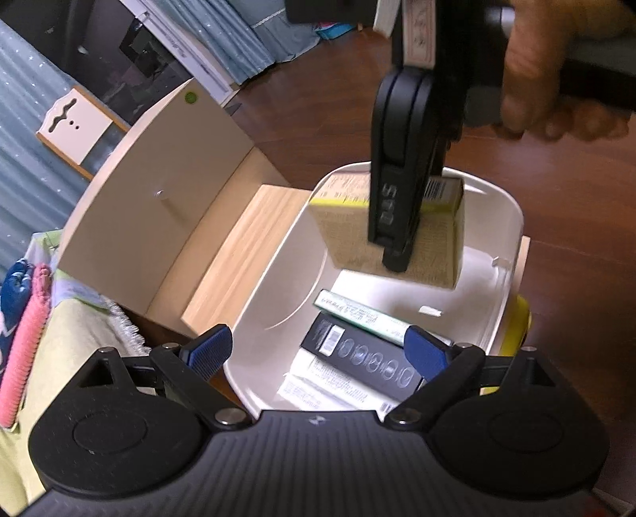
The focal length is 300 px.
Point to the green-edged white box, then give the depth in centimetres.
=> (366, 318), 27.0 centimetres
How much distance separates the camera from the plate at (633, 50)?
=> I can't find the plate in this picture.
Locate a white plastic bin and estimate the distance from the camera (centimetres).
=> (505, 223), 25.5 centimetres
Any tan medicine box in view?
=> yes
